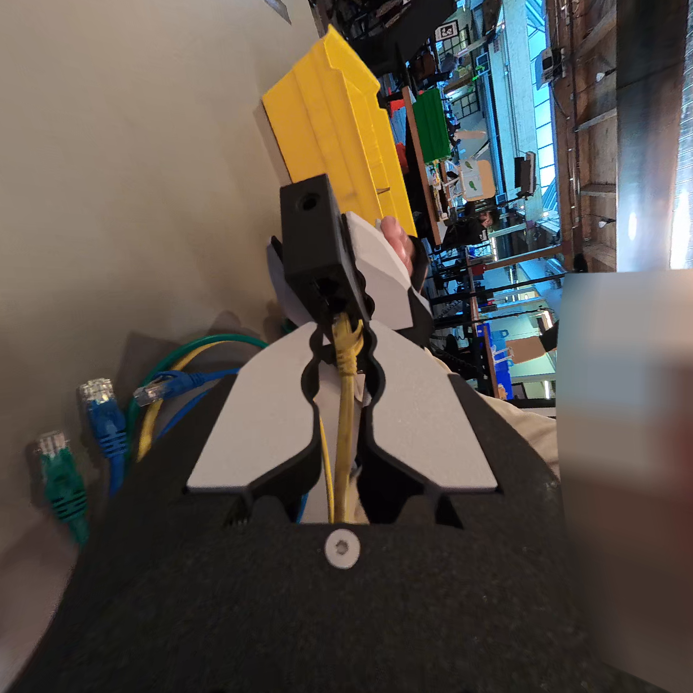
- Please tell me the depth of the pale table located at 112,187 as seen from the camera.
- Approx. 0.179 meters
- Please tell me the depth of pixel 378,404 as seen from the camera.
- Approx. 0.082 meters
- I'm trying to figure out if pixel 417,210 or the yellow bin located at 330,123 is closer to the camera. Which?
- The yellow bin located at 330,123
